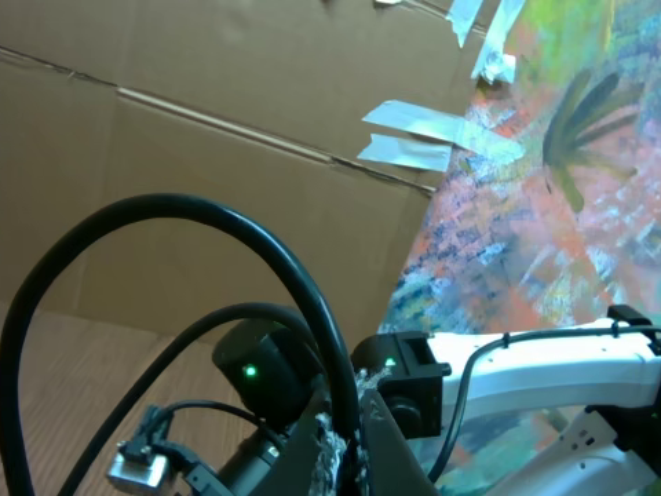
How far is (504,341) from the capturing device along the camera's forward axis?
35.9cm

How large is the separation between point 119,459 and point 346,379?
0.31 metres

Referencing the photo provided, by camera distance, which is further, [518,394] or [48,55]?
[48,55]

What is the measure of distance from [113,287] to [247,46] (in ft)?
1.67

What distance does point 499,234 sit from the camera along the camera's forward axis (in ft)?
3.09

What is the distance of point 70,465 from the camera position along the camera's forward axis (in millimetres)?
587

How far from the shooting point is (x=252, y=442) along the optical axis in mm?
332

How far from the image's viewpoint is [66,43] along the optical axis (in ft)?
2.40

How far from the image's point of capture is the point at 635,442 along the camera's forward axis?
0.36m

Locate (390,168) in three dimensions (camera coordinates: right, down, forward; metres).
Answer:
(0.116, -0.152, 0.857)

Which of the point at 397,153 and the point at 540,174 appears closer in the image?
the point at 397,153

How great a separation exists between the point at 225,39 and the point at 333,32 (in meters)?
0.18

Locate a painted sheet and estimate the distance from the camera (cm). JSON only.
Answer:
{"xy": [657, 166], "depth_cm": 93.3}

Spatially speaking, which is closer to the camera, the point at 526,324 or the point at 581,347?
the point at 581,347

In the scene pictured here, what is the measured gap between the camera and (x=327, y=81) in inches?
31.17

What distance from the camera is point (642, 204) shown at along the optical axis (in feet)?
3.15

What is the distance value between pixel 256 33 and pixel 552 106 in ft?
1.91

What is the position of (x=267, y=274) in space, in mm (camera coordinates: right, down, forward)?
(-123, 53, 897)
